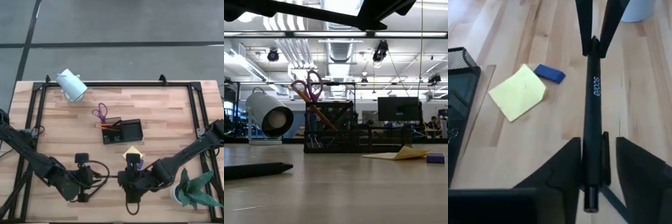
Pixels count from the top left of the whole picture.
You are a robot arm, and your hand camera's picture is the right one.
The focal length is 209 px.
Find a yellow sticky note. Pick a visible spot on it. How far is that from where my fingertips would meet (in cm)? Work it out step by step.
Where the fingertips would meet: pixel (599, 146), depth ≈ 11.0 cm
Yellow sticky note: pixel (519, 92), depth ≈ 32.7 cm
Ahead = object depth - fingertip depth = 32.7 - 11.0 = 21.7 cm
Right of the fingertips ≈ -10.4 cm
Down from the fingertips ≈ -4.7 cm
Distance = sqrt(ahead^2 + right^2 + down^2) = sqrt(21.7^2 + (-10.4)^2 + (-4.7)^2) = 24.5 cm
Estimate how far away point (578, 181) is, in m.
0.085
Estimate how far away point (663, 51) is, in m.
0.350
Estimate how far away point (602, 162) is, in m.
0.093
